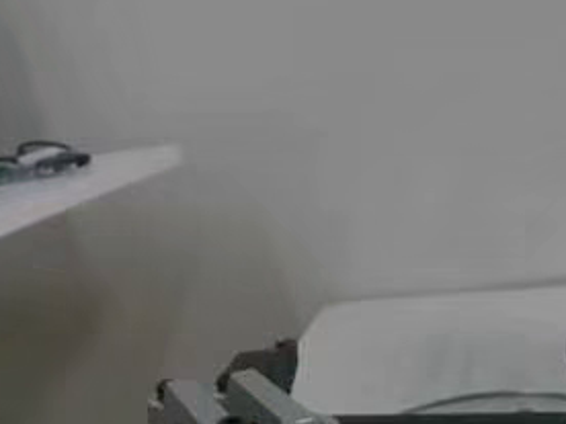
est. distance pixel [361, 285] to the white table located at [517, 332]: 215mm.
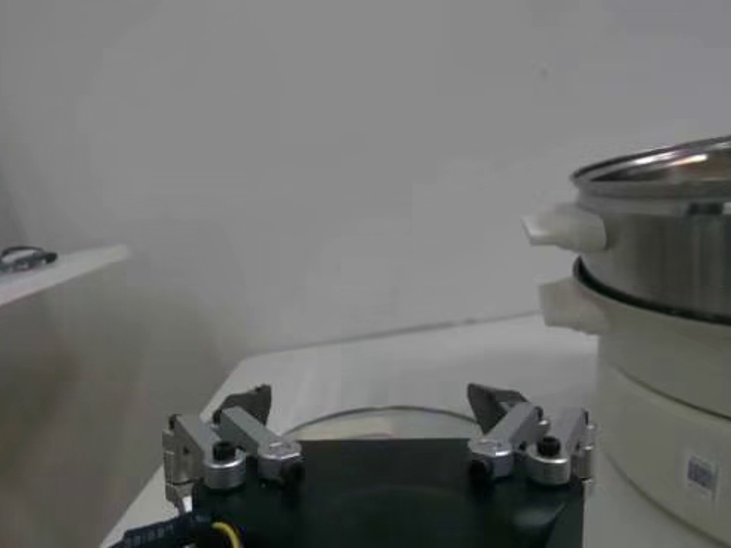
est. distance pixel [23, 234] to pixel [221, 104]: 389mm.
